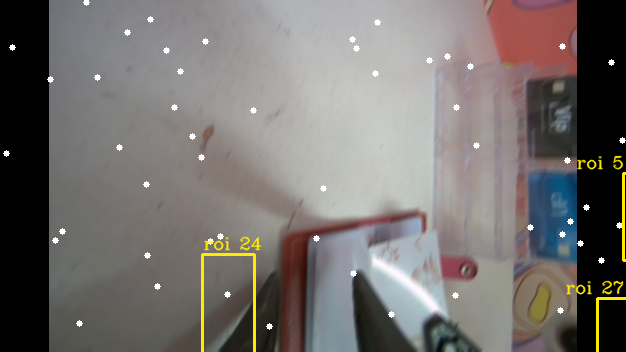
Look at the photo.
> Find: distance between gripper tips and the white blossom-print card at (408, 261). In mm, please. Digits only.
84
